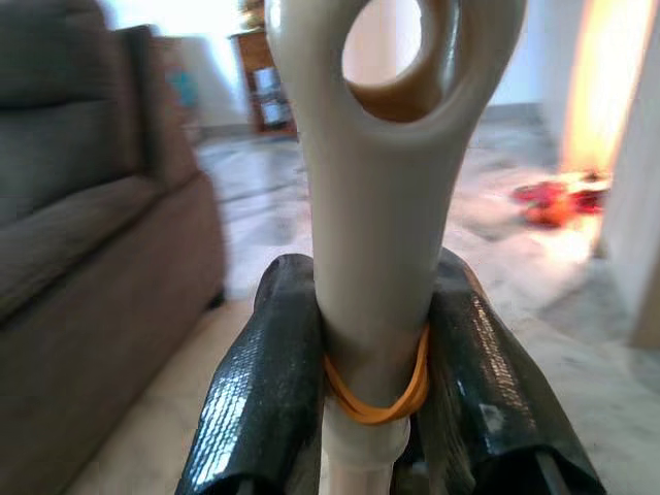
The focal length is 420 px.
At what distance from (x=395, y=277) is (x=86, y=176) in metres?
1.035

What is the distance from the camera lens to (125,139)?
95.2cm

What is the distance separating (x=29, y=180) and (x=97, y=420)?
0.545 m

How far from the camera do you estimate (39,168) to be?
921mm

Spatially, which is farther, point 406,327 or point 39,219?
point 39,219

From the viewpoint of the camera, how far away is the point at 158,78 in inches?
39.79

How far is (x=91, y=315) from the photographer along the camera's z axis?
2.834 ft

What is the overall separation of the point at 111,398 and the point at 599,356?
1.128 metres

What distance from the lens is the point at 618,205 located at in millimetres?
1149

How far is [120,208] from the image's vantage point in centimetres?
90.6

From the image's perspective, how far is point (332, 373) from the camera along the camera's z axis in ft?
0.244

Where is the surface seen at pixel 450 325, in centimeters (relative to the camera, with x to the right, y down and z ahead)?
(1.9, 1.3, 6.9)

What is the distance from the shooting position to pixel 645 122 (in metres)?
1.004

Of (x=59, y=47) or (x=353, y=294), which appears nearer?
(x=353, y=294)

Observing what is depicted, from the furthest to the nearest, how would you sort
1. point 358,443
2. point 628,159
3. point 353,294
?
point 628,159 > point 358,443 > point 353,294

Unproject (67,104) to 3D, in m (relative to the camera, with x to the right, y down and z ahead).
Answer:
(-0.566, -0.300, 0.892)

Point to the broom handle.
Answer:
(375, 226)

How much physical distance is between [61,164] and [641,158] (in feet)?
4.392
